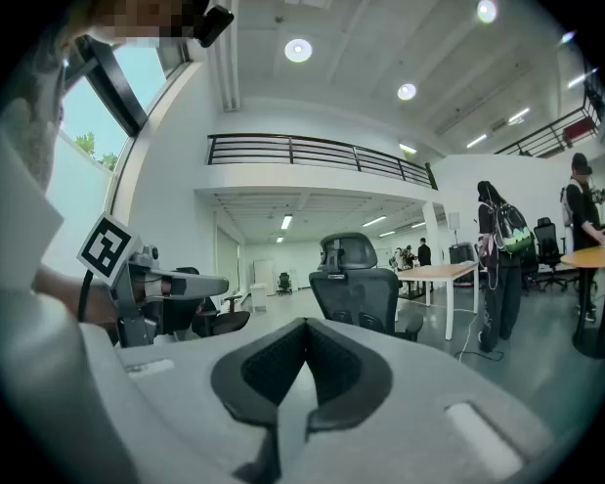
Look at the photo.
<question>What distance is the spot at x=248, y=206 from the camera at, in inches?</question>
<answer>Roughly 122.0 in.</answer>
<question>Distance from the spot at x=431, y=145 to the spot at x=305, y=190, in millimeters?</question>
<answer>It's about 5517 mm.</answer>
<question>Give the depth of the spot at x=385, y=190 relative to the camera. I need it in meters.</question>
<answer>Maybe 2.605 m.</answer>
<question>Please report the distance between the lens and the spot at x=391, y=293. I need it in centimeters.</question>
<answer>Depth: 52.3 cm.</answer>
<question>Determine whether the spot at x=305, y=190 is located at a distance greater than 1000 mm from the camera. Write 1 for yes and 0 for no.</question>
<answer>1</answer>
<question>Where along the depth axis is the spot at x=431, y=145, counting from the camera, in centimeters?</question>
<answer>Estimated at 368.6 cm.</answer>
